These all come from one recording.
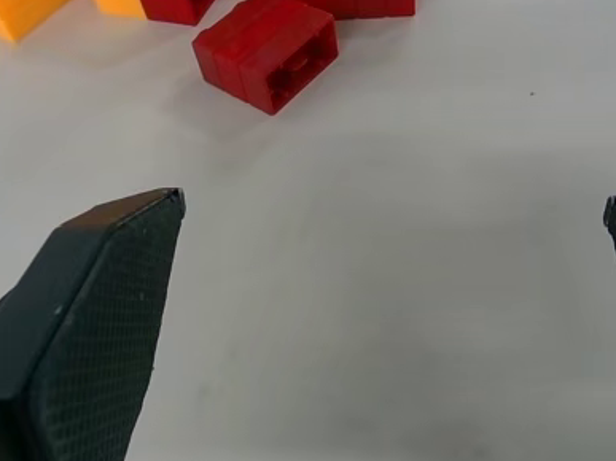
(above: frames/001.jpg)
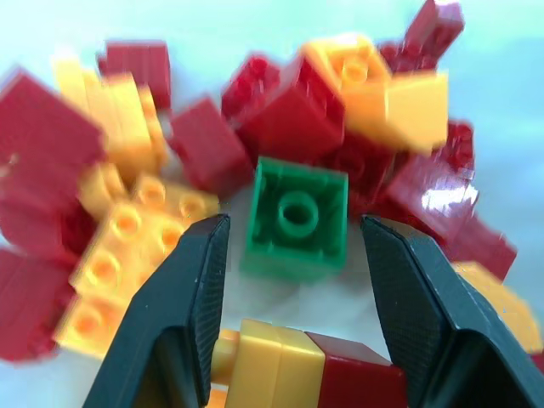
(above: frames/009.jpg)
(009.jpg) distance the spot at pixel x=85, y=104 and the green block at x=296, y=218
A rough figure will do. 4 in
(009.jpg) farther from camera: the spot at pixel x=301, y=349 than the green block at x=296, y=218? no
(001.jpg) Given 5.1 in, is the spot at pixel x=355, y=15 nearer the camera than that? no
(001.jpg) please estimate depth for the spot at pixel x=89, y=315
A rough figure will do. 3 in
